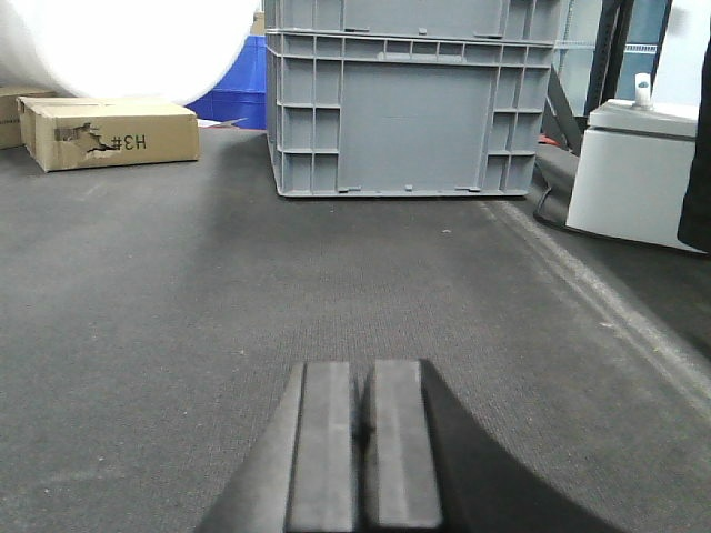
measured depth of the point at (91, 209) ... 72.2 cm.
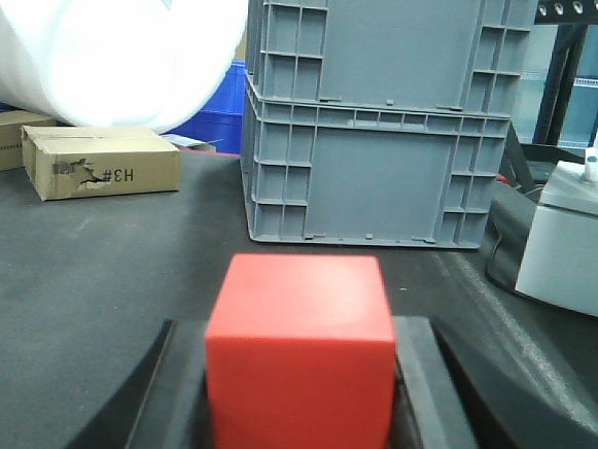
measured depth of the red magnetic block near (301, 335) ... 8.5 cm.
